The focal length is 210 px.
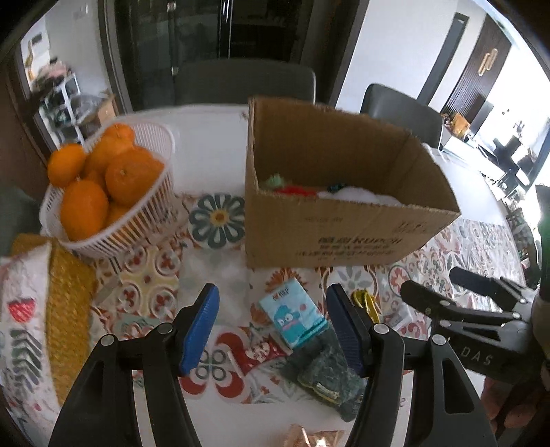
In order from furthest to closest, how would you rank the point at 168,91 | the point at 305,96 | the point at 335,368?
1. the point at 168,91
2. the point at 305,96
3. the point at 335,368

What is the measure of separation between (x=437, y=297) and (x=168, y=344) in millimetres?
158

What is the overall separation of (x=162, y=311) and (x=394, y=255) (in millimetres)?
317

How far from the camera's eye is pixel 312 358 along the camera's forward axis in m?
0.21

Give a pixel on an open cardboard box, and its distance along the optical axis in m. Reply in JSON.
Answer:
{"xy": [330, 237], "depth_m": 0.196}

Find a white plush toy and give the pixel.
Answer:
(358, 196)

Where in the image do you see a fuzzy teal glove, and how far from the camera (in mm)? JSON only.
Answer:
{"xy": [323, 370], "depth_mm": 189}

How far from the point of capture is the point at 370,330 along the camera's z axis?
0.07 metres

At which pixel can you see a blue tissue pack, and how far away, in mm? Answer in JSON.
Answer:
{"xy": [292, 316], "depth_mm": 221}

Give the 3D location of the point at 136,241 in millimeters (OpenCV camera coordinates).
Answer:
(-193, 10, 255)

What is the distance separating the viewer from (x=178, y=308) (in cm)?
23.3

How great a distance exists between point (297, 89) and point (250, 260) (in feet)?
1.49

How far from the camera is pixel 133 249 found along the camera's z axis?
0.26 m

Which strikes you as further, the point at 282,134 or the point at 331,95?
the point at 331,95

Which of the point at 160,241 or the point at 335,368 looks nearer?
the point at 335,368

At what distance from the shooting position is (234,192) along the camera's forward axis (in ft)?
1.07

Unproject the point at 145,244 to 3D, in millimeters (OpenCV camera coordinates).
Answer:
(-183, 16, 266)

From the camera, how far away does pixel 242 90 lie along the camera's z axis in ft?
1.44

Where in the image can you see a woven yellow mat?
[68, 302]

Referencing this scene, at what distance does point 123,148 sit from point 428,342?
34.4 cm

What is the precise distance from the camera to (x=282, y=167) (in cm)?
30.2

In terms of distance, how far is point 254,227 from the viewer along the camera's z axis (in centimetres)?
17.6
